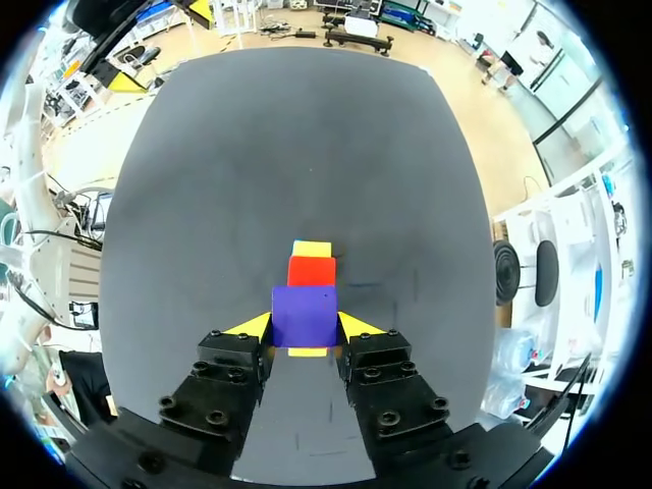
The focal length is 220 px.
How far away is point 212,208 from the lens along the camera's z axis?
26.5 centimetres

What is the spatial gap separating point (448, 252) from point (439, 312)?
89 mm

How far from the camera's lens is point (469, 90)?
4.633 feet

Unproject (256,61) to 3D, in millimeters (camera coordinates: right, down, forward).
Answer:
(-126, -392, 348)

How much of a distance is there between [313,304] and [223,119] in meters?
0.343

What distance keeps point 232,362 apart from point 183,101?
1.530ft

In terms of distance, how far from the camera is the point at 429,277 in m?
0.261

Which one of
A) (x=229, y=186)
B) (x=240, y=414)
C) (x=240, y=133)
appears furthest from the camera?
(x=240, y=133)

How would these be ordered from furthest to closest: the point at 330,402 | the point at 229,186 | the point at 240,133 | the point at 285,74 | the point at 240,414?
the point at 285,74 > the point at 240,133 > the point at 229,186 > the point at 330,402 > the point at 240,414

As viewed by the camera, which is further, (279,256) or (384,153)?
(384,153)

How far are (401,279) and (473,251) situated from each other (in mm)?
147

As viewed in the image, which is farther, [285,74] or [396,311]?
[285,74]

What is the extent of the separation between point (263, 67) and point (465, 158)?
450mm

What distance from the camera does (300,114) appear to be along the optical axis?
311 mm

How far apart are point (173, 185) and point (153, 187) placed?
43 millimetres

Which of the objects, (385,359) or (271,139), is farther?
(271,139)

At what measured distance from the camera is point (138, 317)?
8.62 inches

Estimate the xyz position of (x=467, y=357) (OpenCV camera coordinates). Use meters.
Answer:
(0.242, 0.188, 0.234)

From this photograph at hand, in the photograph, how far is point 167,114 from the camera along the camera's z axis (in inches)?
11.91

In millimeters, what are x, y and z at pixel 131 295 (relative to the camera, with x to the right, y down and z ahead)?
(-266, 86, 225)

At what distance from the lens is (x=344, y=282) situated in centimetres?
25.4

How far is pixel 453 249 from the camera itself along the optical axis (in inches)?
10.78

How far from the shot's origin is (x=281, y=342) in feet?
0.288
